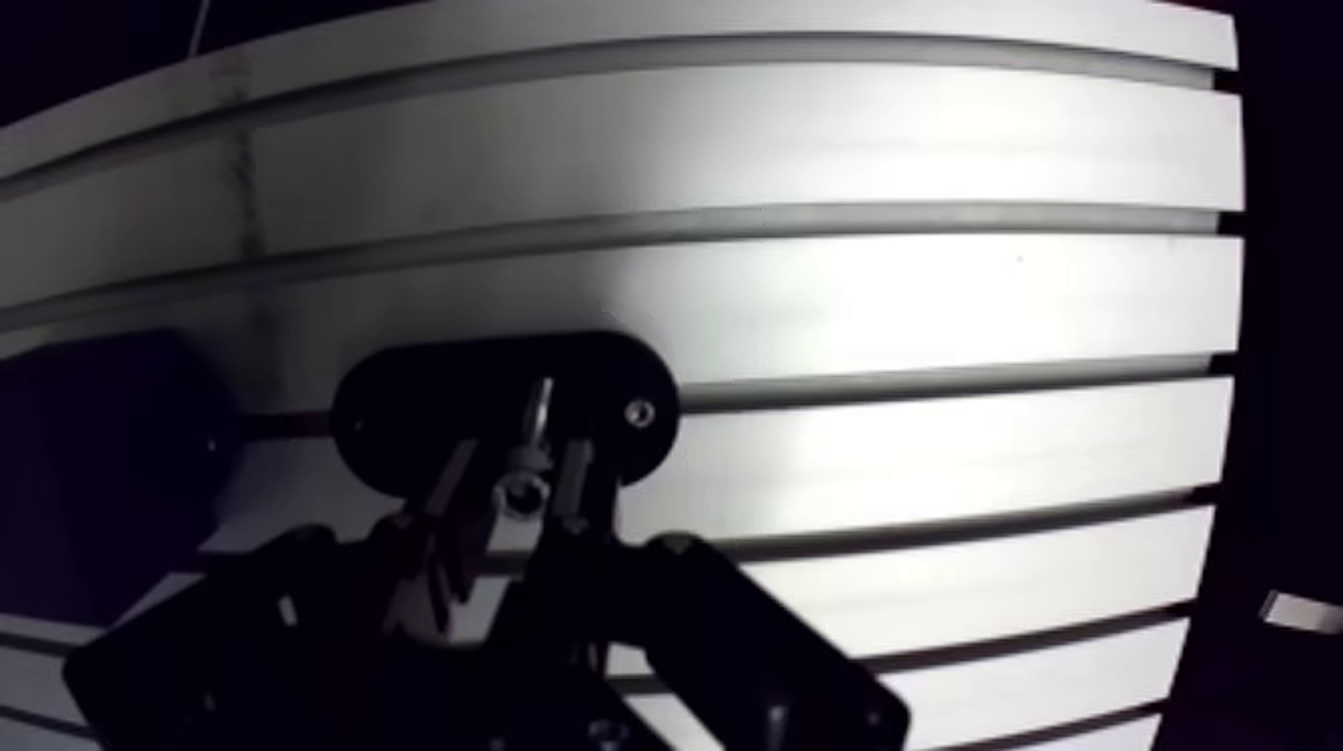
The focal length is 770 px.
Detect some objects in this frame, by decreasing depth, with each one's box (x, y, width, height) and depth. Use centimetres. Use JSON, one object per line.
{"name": "metal bolt", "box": [624, 399, 32, 30], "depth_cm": 21.9}
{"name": "dark box", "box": [0, 332, 240, 293], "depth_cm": 18.2}

